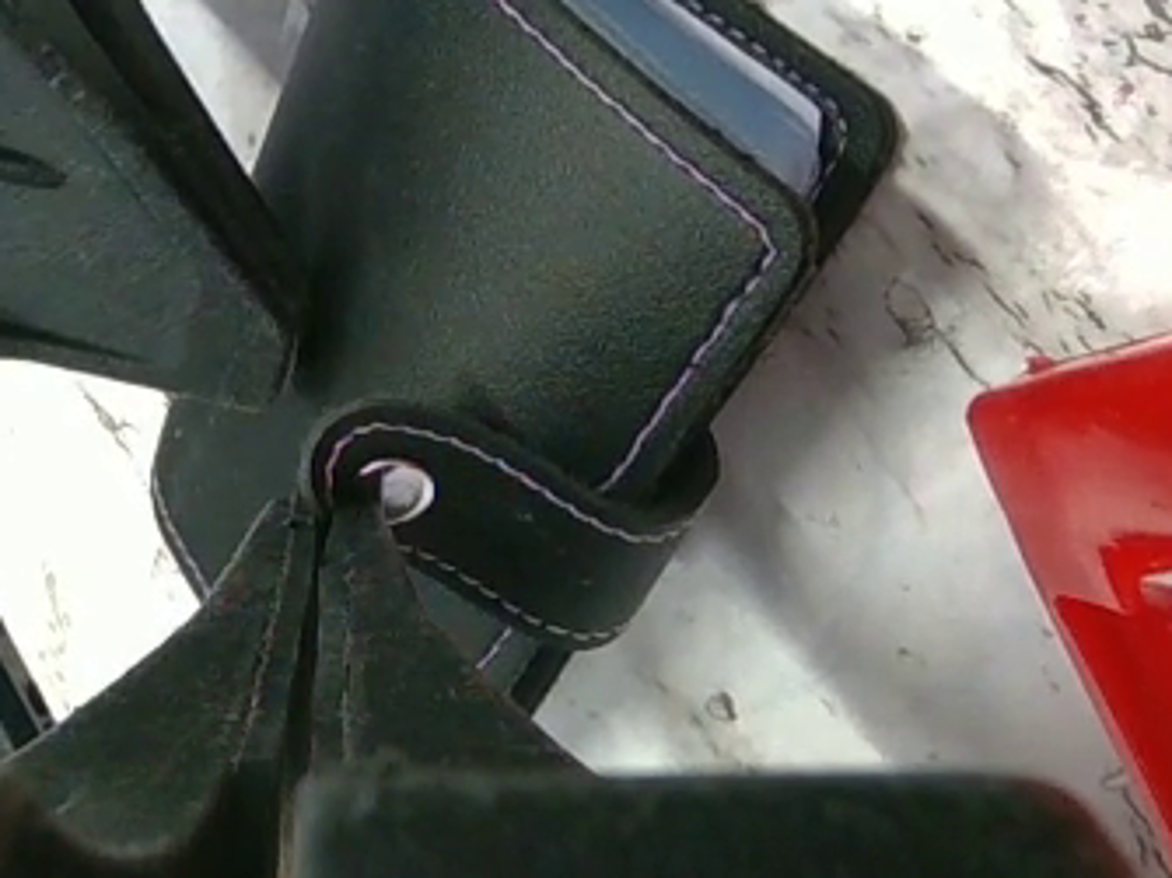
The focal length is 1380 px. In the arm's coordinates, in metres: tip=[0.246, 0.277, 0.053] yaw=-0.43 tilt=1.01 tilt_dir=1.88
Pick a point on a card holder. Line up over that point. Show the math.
Card holder: pixel (561, 176)
Going straight down, the gripper lands at: (570, 461)
Error right in the picture ~ 0.022 m
Error up in the picture ~ 0.039 m
Picture right, in the arm's axes = (cos(yaw), sin(yaw)) = (cos(-0.43), sin(-0.43)) = (0.909, -0.417)
Picture up, in the arm's axes = (-sin(yaw), cos(yaw)) = (0.417, 0.909)
Move = error right * picture right + error up * picture up = 0.022 * (0.909, -0.417) + 0.039 * (0.417, 0.909) = (0.036, 0.026) m
Target = tip + move = (0.246, 0.277) + (0.036, 0.026) = (0.282, 0.303) m
Length of the move = sqrt(0.036**2 + 0.026**2) = 0.044 m
Lined up before the move (within 0.02 m)? 0.044 >= 0.02, so no
